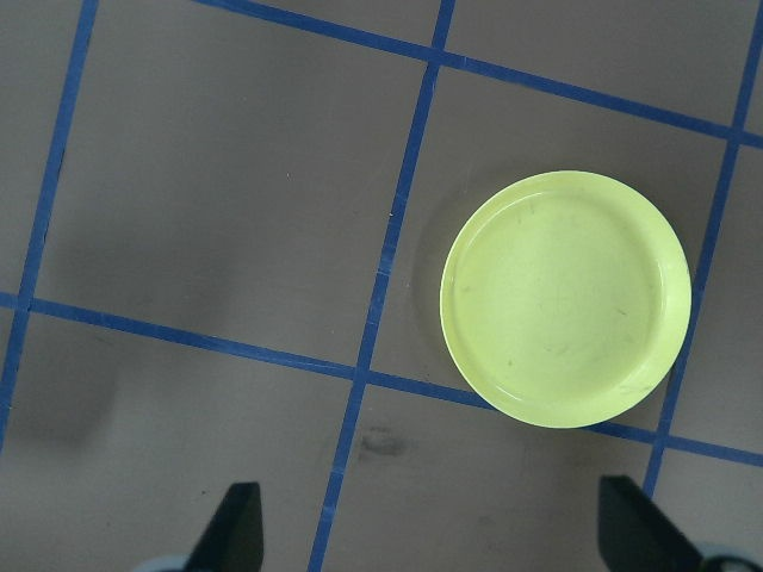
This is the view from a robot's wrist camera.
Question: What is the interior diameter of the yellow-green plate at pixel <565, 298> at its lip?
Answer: 17.4cm.

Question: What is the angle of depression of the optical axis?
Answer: 85 deg.

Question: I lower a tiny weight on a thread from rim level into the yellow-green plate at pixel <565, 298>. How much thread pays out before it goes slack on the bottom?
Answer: 1.2cm.

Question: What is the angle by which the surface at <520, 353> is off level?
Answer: 1 deg.

